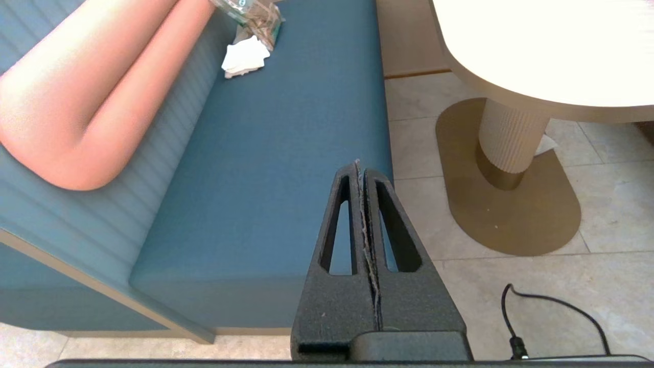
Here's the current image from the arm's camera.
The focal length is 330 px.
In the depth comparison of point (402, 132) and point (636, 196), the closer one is point (636, 196).
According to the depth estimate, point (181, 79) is 88.4 cm from the camera.
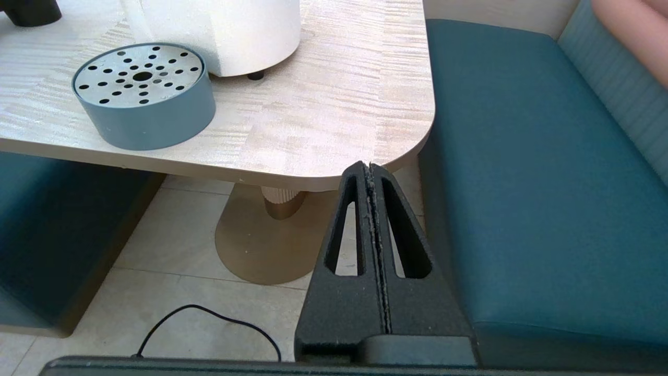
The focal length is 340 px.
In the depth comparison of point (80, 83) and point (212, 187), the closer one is point (80, 83).
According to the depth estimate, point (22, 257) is 68.8 cm from the camera.
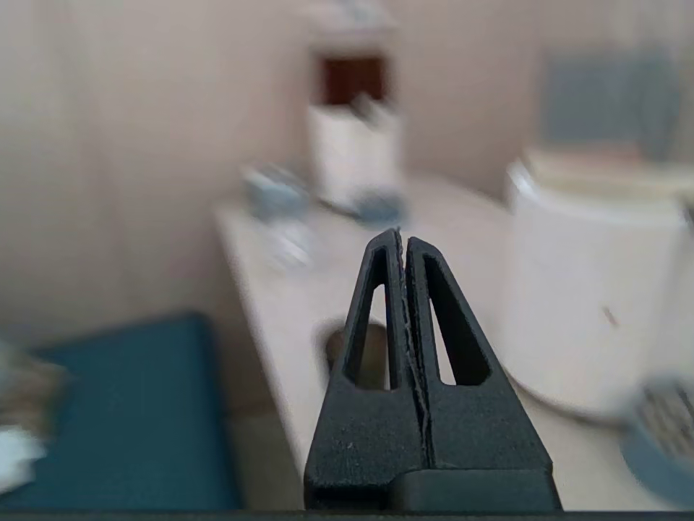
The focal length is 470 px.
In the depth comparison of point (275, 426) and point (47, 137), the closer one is point (47, 137).
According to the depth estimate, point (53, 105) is 112.8 cm from the camera.
